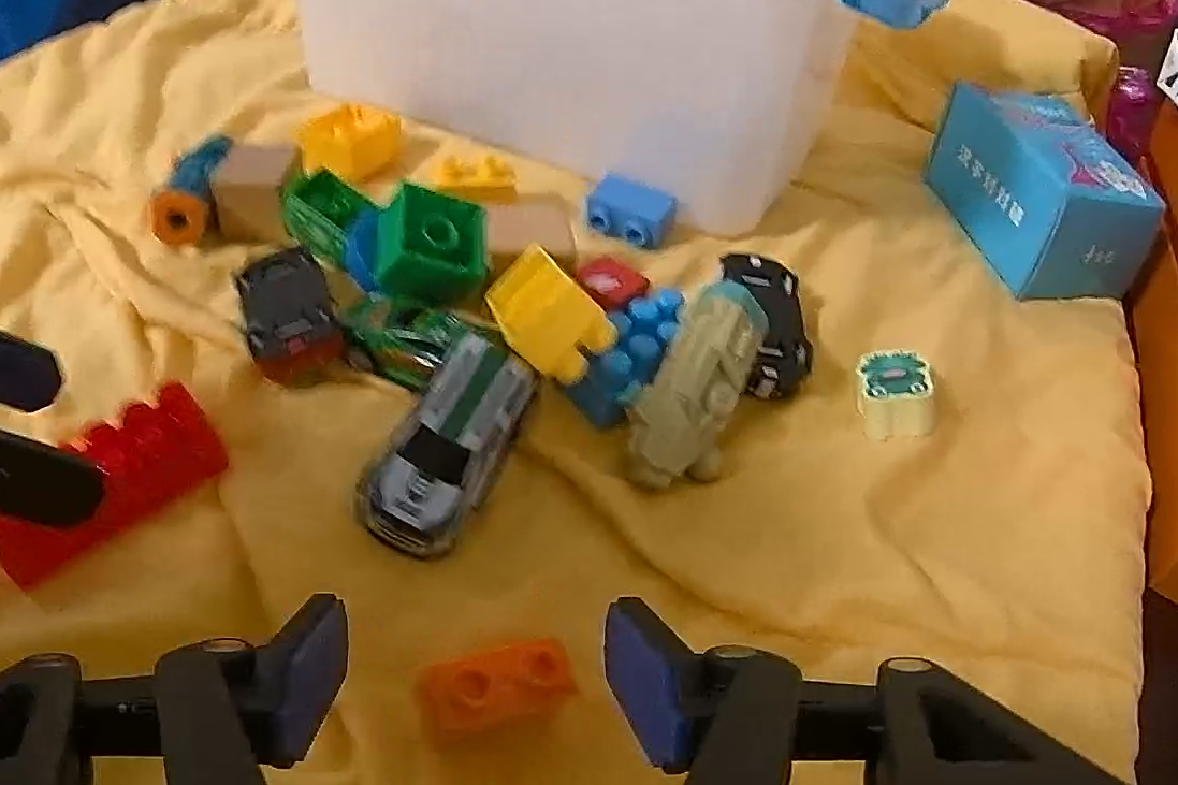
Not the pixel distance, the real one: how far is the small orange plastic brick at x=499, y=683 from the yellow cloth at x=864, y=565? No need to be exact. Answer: roughly 107 mm
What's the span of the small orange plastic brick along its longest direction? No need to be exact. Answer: roughly 35 mm
